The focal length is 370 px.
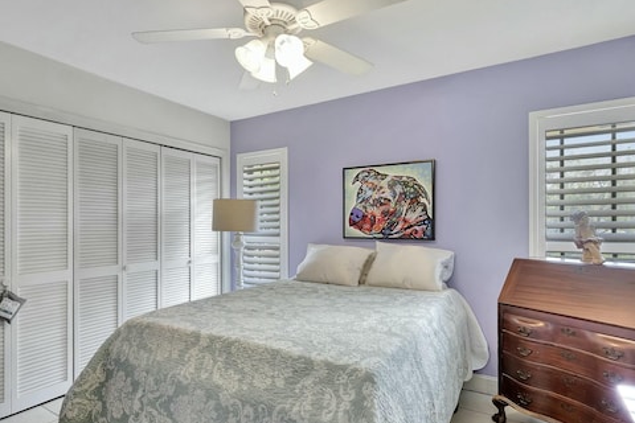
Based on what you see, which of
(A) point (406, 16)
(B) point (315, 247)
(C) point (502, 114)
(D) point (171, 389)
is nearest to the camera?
(D) point (171, 389)

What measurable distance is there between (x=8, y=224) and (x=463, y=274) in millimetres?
3274

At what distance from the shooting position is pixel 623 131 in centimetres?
241

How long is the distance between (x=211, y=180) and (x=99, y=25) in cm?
194

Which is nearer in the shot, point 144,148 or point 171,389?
point 171,389

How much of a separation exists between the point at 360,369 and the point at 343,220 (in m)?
2.25

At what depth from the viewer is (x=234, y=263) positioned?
4.07 metres

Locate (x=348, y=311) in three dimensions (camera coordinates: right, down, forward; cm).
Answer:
(17, 57, 205)

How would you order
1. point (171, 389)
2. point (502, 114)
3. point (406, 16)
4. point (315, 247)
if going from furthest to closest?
point (315, 247) → point (502, 114) → point (406, 16) → point (171, 389)

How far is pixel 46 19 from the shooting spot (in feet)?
6.94

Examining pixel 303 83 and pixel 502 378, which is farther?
pixel 303 83

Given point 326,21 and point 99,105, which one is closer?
point 326,21

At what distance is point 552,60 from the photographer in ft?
8.65

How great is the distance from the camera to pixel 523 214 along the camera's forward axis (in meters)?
2.68

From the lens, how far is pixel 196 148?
3.77 m

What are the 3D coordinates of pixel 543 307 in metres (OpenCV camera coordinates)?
(1.26, 0.54, 2.06)

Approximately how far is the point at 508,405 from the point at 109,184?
3.31 m

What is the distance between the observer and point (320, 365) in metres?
1.31

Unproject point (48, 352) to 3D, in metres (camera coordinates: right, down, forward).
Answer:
(-1.97, 1.03, 2.57)

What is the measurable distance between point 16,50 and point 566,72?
12.3ft

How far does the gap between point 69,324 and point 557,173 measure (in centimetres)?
372

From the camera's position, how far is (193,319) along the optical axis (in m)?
1.79

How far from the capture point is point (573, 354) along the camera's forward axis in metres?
1.93
